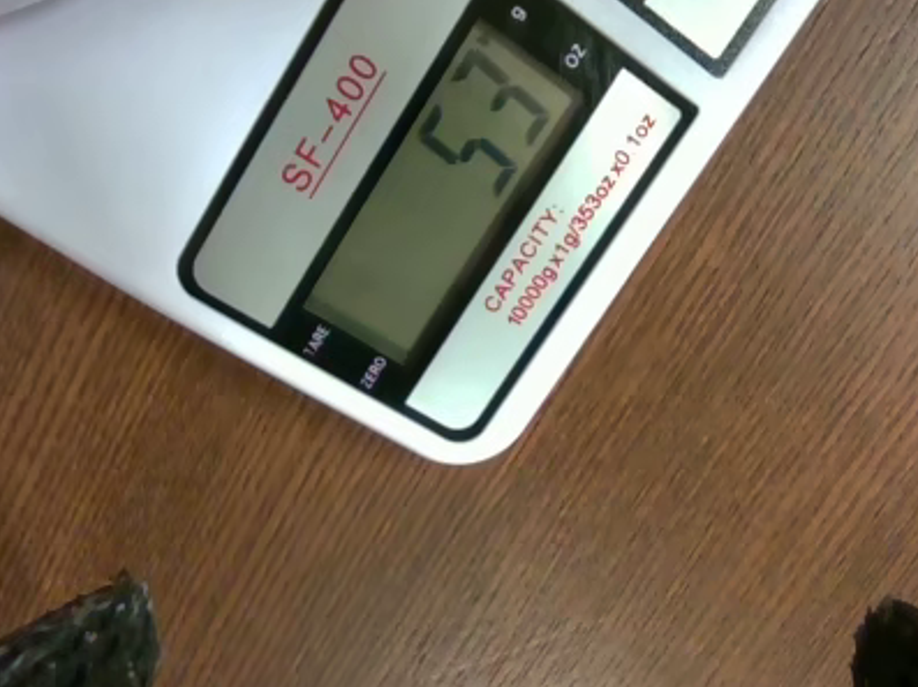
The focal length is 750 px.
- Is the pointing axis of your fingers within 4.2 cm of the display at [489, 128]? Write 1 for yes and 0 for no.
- 0
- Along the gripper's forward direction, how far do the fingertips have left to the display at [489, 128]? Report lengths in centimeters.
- 5.1 cm
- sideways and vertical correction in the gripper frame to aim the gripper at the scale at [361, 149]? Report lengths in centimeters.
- left: 2.3 cm and up: 5.2 cm
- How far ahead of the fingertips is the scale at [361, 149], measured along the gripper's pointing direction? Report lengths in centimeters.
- 4.7 cm
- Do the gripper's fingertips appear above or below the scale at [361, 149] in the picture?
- below
